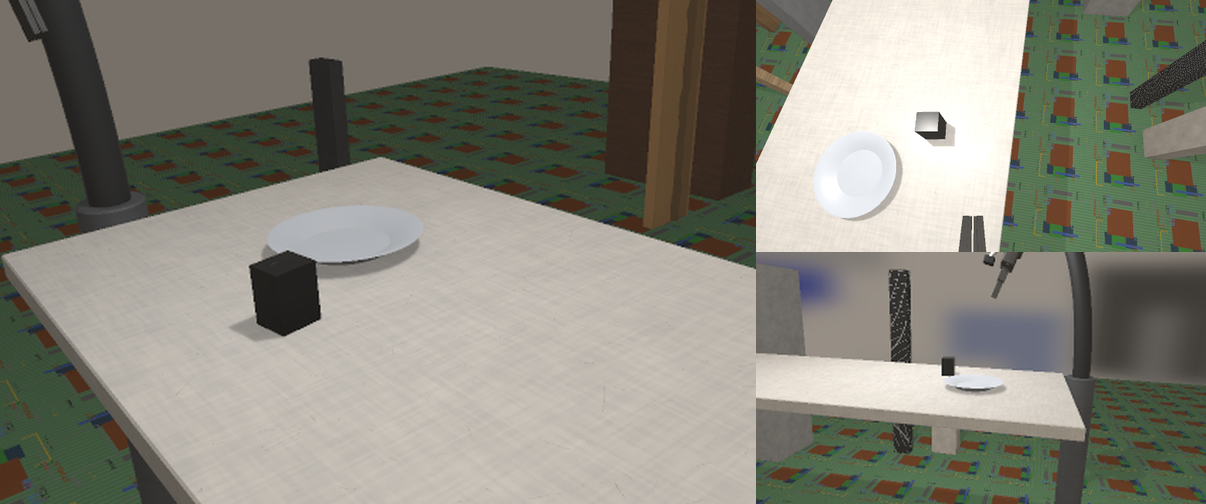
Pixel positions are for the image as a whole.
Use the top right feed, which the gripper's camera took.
to point at the block how must the gripper move in left right and up down
No need to be exact.
I'd say 8cm to the left and 5cm up.
Forward distance along the approach axis, fingertips to the plate? No need to be exact.
Estimated 28cm.
The plate, left of the hand or right of it?
Left for the plate.
